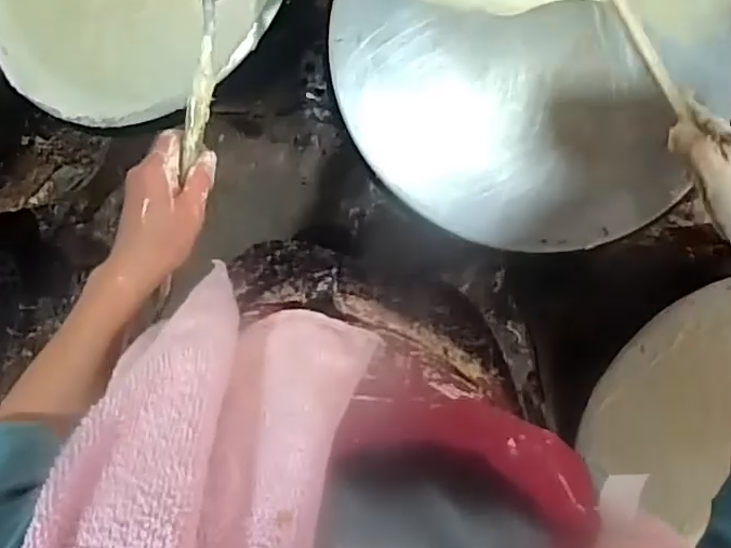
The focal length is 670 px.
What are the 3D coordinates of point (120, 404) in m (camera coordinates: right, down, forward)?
(-0.110, 0.060, 0.281)

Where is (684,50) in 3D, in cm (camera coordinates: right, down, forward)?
(28.7, -19.9, 52.7)

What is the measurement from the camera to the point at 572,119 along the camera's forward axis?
1.862ft

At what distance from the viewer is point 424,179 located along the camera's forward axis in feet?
1.966

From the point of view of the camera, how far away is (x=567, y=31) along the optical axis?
1.810ft

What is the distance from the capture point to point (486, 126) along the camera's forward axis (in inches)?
22.86

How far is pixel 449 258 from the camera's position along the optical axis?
1.333m

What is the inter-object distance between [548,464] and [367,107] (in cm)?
37.4

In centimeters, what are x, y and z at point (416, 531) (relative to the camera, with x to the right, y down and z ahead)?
(1.9, 10.7, 26.2)

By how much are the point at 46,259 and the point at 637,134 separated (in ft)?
3.436

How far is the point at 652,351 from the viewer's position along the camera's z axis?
1.959ft

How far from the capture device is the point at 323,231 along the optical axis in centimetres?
138.8

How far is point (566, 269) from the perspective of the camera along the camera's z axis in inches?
31.87

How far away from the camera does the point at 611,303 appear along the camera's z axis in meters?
0.774

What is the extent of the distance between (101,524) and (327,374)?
148 mm
